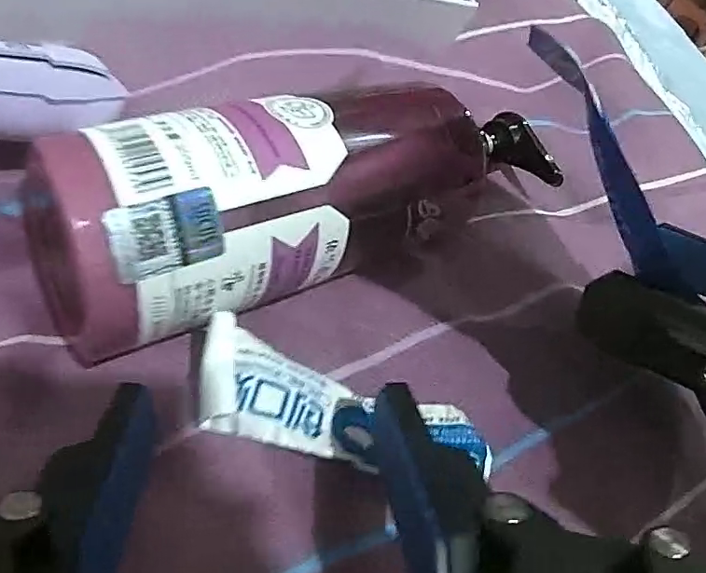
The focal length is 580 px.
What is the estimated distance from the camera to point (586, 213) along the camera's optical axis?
240 mm

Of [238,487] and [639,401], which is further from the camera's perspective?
[639,401]

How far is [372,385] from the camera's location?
15.3cm

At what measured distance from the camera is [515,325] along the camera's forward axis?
0.187 m

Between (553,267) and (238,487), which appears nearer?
(238,487)

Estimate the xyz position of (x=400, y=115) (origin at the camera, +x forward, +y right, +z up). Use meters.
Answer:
(0.161, 0.015, 0.049)

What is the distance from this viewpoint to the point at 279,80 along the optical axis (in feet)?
0.624

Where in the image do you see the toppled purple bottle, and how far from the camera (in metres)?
(239, 200), 0.123 metres

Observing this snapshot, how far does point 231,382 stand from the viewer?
4.99 inches

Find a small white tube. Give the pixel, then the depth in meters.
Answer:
[295, 396], 0.131 meters

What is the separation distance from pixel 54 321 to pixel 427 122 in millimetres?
118

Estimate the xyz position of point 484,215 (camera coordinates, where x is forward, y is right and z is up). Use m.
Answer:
(0.215, 0.051, 0.026)

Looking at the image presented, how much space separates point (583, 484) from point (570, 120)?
0.191 meters

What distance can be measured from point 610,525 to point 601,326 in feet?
0.216

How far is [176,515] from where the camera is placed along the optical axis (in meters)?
0.110

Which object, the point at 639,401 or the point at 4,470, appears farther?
the point at 639,401

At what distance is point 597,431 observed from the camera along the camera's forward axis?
0.170 metres

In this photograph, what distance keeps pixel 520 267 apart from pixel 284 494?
0.125 m

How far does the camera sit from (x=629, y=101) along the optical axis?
28.9cm
